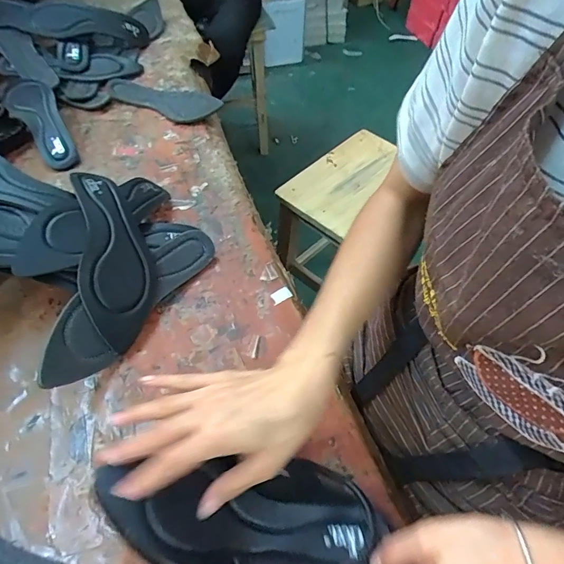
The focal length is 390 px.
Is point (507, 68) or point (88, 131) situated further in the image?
point (88, 131)

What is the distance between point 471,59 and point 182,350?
1.216ft

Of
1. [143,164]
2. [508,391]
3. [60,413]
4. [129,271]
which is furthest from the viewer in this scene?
[143,164]

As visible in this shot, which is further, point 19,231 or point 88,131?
point 88,131

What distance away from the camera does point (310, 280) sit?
42.93 inches

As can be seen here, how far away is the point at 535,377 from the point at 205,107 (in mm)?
627

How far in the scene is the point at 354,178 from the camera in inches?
35.23

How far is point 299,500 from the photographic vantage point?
341 mm

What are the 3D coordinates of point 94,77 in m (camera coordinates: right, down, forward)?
(-0.356, -0.388, 0.745)

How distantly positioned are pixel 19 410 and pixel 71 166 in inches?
15.46

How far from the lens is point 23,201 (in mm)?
453

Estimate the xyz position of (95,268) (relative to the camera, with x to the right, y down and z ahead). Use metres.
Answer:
(-0.202, -0.015, 0.427)

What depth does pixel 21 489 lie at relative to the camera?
14.23 inches

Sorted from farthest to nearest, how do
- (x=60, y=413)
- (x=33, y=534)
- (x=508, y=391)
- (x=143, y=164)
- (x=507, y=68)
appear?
(x=143, y=164) > (x=60, y=413) > (x=33, y=534) > (x=508, y=391) > (x=507, y=68)

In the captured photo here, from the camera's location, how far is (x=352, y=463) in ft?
1.21

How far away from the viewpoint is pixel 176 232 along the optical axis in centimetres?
51.0

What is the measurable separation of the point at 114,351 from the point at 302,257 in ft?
2.52

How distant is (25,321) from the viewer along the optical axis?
1.514 feet

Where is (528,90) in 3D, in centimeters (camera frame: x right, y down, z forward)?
(13.4, -10.4, 21.3)

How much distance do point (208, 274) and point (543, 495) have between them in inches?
15.77

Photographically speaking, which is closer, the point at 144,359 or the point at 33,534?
the point at 33,534

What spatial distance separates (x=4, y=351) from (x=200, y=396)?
27.7 cm

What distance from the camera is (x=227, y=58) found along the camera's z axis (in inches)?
43.10
